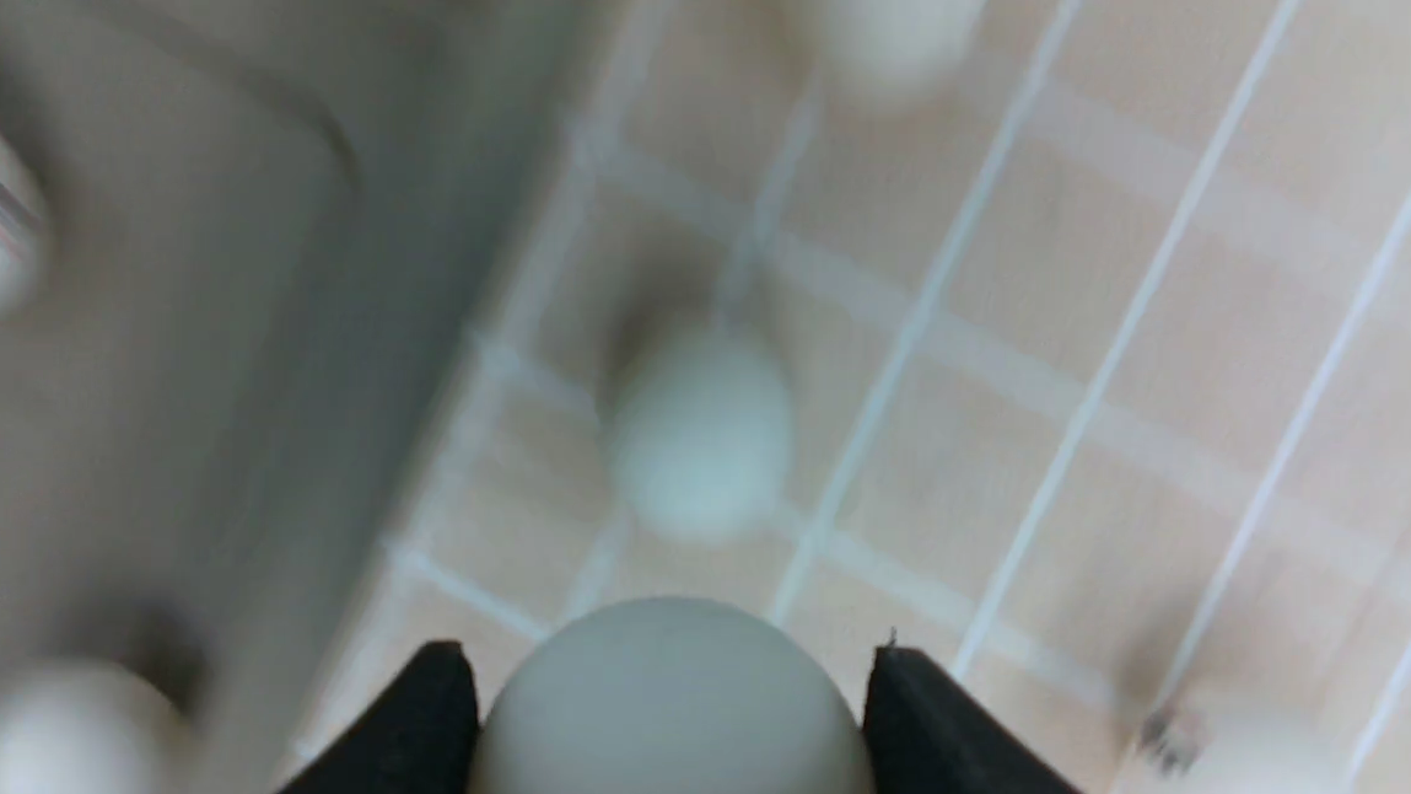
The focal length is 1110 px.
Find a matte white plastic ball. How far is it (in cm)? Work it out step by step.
Location: (672, 762)
Opposite edges: (480, 739), (862, 739)
Apparent size = 862 − 480 = 382 px
Actual size ≈ 3.6 cm
Distance from the camera = focal length × actual size ÷ apparent size = 1110 × 3.6 ÷ 382 = 10.5 cm
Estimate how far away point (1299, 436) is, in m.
0.222
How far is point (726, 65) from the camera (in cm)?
22.8
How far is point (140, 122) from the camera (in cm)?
23.6
